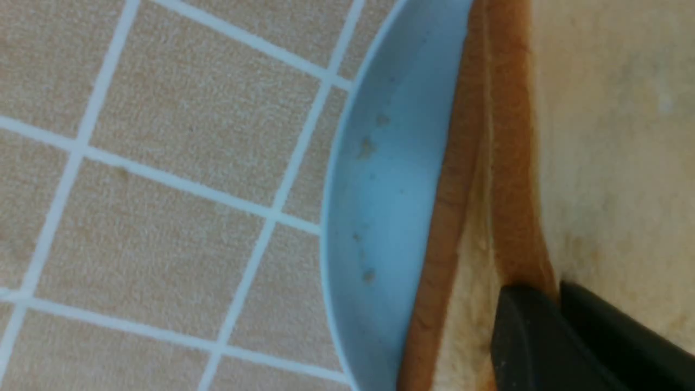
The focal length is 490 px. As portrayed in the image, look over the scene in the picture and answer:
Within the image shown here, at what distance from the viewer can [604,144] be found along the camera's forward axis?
0.127 meters

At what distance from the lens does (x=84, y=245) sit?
4.71 inches

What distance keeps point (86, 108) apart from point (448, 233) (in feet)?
0.306

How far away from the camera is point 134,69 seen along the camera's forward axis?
116mm

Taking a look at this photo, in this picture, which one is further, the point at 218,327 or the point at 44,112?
the point at 218,327

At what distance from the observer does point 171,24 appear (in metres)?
0.116

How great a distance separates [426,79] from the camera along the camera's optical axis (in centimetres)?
13.1

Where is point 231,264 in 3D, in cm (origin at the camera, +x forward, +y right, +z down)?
(13.1, -3.2, 1.7)

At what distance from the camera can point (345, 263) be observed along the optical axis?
0.412 feet

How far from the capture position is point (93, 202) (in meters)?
0.118

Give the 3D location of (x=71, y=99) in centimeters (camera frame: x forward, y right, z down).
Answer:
(11.3, -6.4, -2.4)

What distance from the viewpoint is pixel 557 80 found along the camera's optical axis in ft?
0.398

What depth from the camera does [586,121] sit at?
125mm

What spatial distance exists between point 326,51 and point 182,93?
3.8cm

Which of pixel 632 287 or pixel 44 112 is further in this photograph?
pixel 632 287

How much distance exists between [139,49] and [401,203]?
0.249ft

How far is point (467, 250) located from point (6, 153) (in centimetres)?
11.1

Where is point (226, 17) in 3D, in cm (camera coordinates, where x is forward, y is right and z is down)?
(11.9, -3.0, -4.5)

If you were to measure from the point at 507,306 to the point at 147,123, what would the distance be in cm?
9.4

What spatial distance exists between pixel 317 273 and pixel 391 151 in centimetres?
4.0
